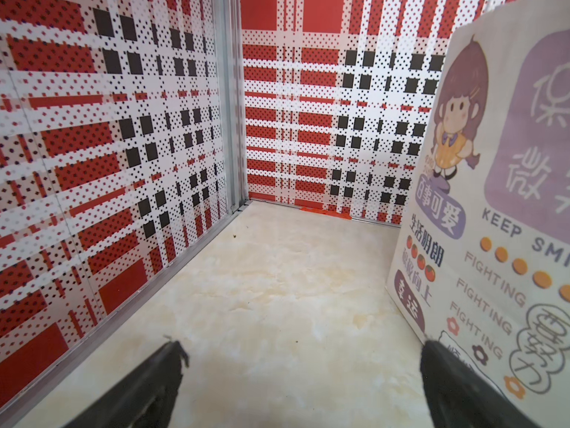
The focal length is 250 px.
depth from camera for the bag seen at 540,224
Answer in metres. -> 0.123 m
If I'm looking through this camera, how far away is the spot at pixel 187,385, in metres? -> 0.227 m
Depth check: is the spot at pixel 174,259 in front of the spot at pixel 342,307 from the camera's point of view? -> no
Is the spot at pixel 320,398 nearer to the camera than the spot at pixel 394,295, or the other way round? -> the spot at pixel 320,398
